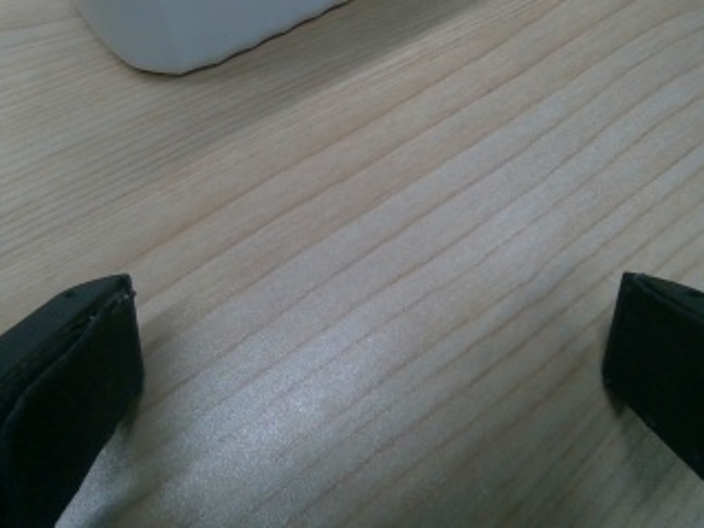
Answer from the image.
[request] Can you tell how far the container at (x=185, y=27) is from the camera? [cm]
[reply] 11.8
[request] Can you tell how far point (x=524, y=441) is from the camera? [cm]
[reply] 9.5
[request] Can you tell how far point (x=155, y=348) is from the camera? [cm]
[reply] 9.9
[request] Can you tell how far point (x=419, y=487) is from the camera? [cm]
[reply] 9.0
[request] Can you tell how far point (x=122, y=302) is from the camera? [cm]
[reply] 7.5
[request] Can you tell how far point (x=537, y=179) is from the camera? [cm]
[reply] 12.2
